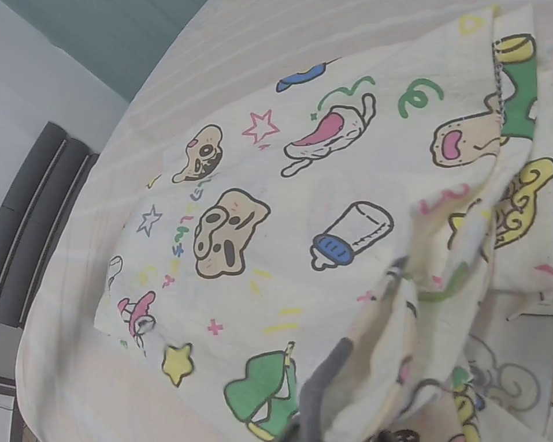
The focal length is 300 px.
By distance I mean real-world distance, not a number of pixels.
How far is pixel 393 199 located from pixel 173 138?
32.9 centimetres

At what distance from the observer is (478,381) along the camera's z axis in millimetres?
75

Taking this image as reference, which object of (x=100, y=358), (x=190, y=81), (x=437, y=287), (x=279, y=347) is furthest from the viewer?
(x=190, y=81)

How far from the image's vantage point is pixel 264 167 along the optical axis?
0.16 metres

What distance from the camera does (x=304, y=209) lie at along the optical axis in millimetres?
138

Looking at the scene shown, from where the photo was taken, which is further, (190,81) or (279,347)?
(190,81)

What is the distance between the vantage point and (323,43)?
0.911 ft

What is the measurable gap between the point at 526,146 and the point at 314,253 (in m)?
0.10

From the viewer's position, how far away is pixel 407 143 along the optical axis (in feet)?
0.40

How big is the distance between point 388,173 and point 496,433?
10.7 cm

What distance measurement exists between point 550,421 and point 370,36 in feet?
0.97

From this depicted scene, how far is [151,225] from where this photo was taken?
20.3 cm

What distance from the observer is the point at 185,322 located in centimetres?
14.7

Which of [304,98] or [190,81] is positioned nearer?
[304,98]

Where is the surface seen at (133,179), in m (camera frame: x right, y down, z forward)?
(-0.195, -0.058, 0.396)

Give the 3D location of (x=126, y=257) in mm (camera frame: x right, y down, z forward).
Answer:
(-110, 24, 211)

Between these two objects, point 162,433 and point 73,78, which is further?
point 73,78

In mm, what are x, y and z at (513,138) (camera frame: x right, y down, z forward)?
(91, -35, 94)

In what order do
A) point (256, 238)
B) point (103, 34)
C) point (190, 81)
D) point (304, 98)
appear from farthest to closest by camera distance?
point (103, 34), point (190, 81), point (304, 98), point (256, 238)

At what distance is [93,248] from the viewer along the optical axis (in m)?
0.37

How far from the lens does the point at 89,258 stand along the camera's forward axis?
0.36 m

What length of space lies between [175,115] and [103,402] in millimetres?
363

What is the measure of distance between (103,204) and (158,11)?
5.438 feet
